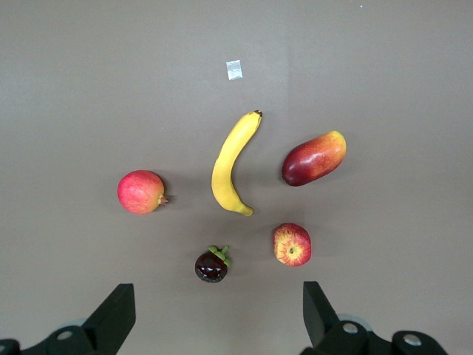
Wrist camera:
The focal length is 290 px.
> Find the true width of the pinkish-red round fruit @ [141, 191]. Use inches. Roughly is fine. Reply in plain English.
Side to side, the width of the pinkish-red round fruit @ [141, 191] is about 3 inches.
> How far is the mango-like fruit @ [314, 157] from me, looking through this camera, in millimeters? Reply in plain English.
The distance from the camera to the mango-like fruit @ [314, 157] is 462 millimeters.
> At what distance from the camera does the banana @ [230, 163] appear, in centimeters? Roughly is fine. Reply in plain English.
The banana @ [230, 163] sits 49 centimeters from the camera.
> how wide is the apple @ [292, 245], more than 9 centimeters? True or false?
false
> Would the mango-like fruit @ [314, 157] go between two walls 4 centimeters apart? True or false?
false
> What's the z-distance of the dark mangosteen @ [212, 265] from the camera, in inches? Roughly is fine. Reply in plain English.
Seen from the camera, the dark mangosteen @ [212, 265] lies at a depth of 21 inches.
